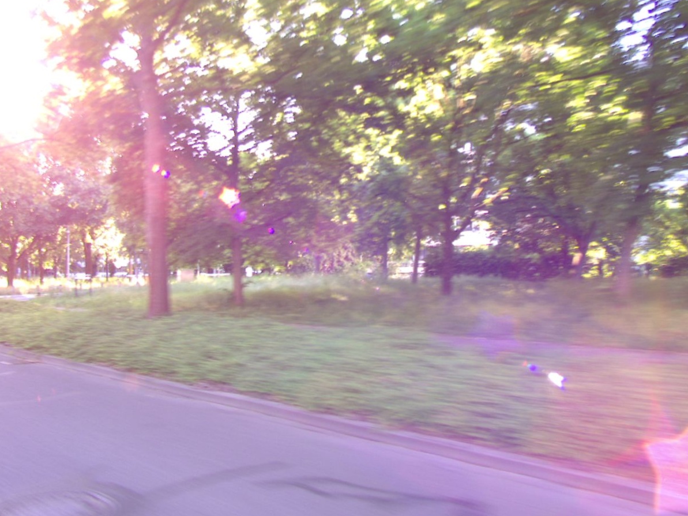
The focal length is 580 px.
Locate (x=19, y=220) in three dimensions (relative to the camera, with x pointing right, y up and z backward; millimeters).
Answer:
(-20171, 2284, -35617)

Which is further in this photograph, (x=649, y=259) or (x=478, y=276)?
(x=478, y=276)

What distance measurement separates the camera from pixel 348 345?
24.5ft

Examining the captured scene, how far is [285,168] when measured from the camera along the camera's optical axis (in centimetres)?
1709

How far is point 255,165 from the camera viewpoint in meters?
20.6

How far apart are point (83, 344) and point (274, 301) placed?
9.90m

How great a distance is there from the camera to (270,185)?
1802cm

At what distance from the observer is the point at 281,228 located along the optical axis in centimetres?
2243

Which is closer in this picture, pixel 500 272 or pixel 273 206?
pixel 273 206

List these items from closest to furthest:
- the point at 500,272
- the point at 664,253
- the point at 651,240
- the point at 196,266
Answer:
the point at 196,266 → the point at 664,253 → the point at 651,240 → the point at 500,272

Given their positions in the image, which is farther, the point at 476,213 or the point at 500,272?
the point at 500,272

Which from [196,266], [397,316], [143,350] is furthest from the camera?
[196,266]

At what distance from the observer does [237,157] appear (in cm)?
1826

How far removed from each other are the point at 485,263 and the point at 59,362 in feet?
102

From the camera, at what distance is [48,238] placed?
40495 mm

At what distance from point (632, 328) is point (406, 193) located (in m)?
11.1

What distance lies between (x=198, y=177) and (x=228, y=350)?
352 inches

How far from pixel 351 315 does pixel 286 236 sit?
573 cm

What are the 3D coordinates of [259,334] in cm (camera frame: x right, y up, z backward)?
(-132, -117, -902)

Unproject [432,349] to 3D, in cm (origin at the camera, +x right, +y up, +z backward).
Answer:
(112, -113, -731)

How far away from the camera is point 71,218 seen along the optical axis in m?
38.1

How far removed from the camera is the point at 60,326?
451 inches

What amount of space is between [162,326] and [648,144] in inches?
369
